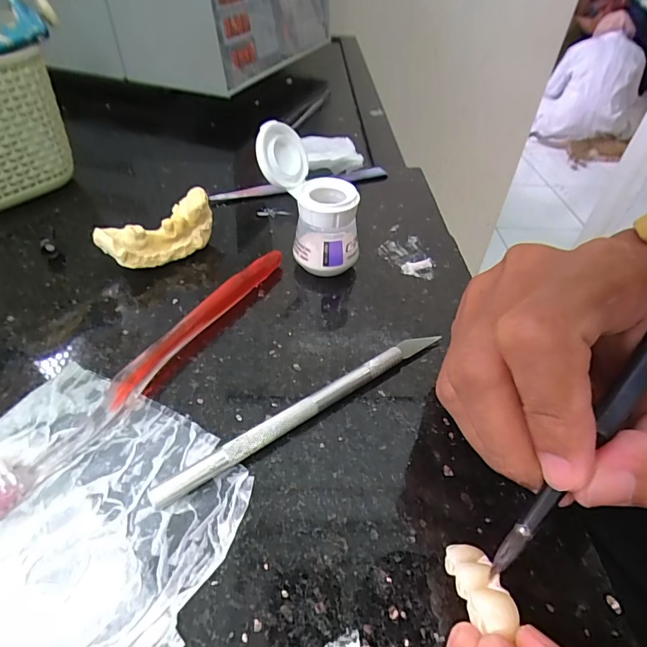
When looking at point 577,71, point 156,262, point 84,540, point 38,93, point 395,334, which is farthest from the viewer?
point 577,71

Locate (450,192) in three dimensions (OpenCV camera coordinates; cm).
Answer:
(33.5, -34.6, 108.8)

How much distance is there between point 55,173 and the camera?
0.286 meters

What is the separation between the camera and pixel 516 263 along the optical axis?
5.48 inches

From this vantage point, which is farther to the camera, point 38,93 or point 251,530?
point 38,93

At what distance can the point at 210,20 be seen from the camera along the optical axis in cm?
39.7

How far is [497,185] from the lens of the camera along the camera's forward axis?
3.792ft

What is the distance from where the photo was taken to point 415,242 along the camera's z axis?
0.869 ft

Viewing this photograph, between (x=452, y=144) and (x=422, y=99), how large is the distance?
0.759ft

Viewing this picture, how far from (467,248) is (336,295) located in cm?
117.8

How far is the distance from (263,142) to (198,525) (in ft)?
0.562

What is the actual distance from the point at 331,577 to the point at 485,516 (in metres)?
0.058

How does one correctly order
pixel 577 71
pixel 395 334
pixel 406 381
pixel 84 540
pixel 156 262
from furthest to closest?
pixel 577 71
pixel 156 262
pixel 395 334
pixel 406 381
pixel 84 540

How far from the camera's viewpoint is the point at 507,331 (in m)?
0.105

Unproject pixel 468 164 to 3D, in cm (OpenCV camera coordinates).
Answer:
(36.6, -40.2, 104.1)

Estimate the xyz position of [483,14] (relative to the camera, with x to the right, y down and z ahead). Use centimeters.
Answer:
(26.6, -51.6, 68.6)

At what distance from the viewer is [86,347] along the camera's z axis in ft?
0.633

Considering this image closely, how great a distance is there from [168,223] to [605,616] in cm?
24.5

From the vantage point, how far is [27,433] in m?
0.161

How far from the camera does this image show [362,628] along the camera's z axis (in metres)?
0.121

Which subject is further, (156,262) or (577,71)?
(577,71)

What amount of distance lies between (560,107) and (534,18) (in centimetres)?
181.9

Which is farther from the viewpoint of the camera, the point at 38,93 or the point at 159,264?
the point at 38,93
